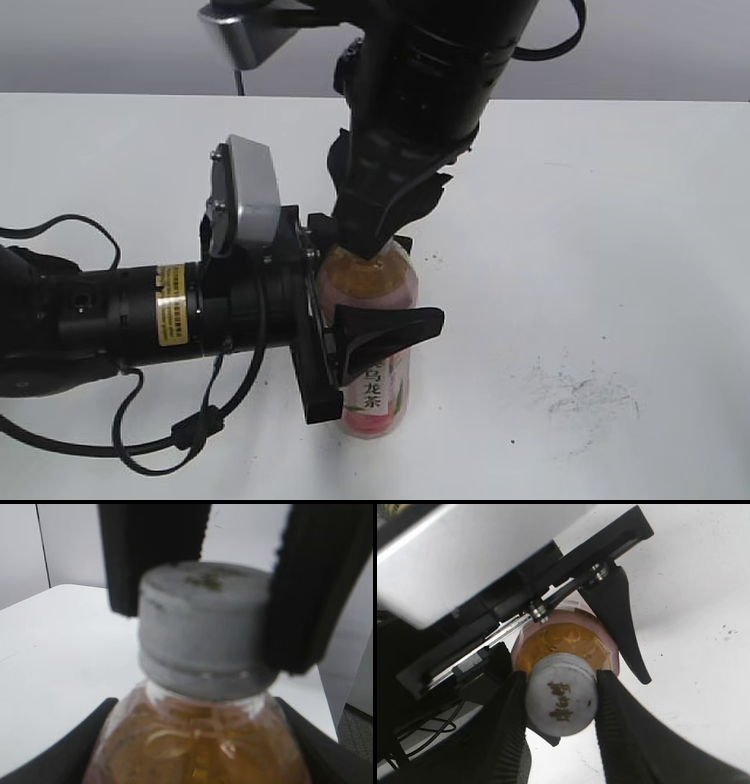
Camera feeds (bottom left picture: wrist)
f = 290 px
The distance between the lens and the spot at pixel 31,516 is 60.8 cm.
From the lens, the spot at pixel 10,597 is about 62.1 cm away.
The spot at pixel 315,687 has a depth from the camera of 37.6 cm.
In camera coordinates, the spot at pixel 83,621 has a depth of 52.5 cm.
Looking through the camera, the spot at pixel 339,655 is about 65.6 cm away.
